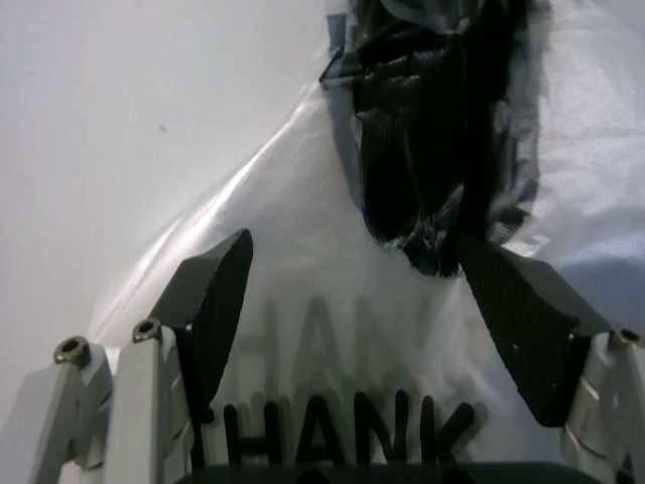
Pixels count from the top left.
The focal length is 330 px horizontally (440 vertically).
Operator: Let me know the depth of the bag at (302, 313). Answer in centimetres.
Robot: The bag at (302, 313) sits about 13.3 cm away.
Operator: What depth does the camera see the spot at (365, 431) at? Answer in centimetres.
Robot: Close to 12.9 cm.
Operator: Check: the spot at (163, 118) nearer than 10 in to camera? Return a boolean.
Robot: true
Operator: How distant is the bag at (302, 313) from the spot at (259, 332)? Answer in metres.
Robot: Best guess: 0.019 m.
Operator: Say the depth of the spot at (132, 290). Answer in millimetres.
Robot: 184 mm from the camera.
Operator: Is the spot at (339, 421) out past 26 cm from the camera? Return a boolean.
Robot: false
